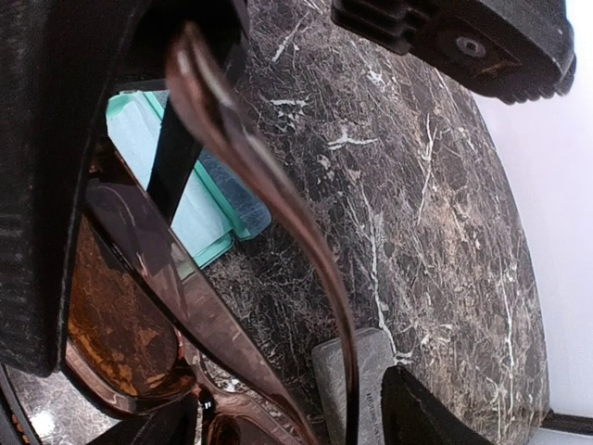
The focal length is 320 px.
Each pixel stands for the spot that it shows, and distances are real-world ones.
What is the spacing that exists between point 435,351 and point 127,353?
1.035 feet

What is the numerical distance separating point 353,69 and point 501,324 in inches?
16.46

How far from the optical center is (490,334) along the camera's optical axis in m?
0.369

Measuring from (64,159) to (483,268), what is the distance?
1.532 feet

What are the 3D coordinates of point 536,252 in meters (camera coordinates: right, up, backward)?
(0.464, -0.055, -0.465)

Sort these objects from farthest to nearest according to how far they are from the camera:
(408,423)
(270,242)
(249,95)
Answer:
(249,95) > (270,242) > (408,423)

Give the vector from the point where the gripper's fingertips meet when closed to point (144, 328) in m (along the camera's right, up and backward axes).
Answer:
(-0.107, -0.026, -0.117)

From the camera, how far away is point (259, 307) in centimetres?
25.2

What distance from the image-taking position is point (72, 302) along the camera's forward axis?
7.57 inches

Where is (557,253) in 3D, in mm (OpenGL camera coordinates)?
(488, -55, -430)

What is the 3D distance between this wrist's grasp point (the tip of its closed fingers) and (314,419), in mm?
199

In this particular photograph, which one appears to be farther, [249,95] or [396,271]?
[396,271]

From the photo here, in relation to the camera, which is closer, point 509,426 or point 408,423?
point 408,423

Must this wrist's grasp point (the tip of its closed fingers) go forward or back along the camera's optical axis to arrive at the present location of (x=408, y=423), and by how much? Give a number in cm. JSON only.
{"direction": "back", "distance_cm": 2.2}

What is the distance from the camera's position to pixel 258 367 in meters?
0.069

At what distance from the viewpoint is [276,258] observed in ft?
0.875

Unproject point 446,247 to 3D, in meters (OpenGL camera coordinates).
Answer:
(0.194, -0.029, -0.356)

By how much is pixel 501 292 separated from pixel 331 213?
0.318 m

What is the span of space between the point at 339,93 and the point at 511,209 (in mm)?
366

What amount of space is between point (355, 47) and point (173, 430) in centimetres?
42.8

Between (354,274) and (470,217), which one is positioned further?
(470,217)

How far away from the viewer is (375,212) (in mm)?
320

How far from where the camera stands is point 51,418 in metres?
0.164

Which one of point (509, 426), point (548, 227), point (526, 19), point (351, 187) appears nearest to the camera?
point (526, 19)

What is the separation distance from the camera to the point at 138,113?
9.06 inches

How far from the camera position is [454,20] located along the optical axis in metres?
0.047

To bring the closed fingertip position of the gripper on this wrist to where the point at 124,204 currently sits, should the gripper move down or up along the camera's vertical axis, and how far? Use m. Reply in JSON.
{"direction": "up", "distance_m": 0.056}
